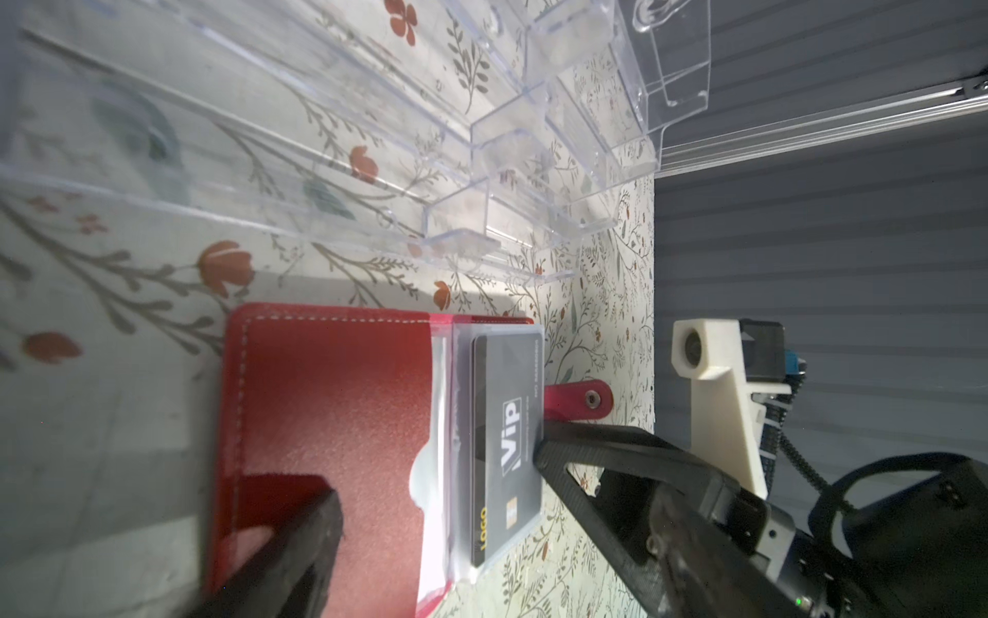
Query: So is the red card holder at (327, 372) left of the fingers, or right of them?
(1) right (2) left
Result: 2
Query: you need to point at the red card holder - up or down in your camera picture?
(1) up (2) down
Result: 1
